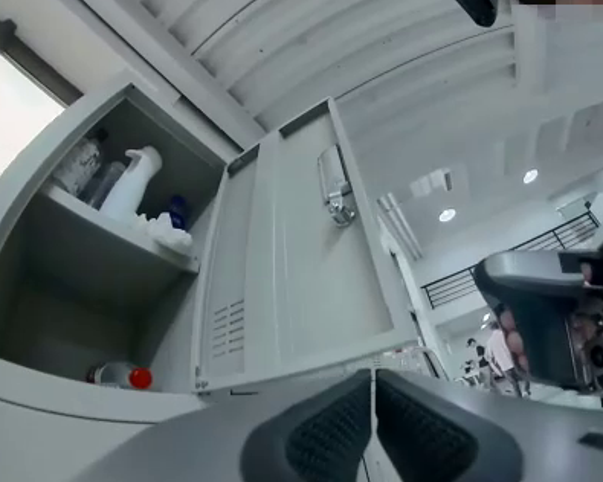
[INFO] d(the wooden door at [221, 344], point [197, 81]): not in this picture
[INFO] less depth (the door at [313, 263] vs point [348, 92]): the door at [313, 263]
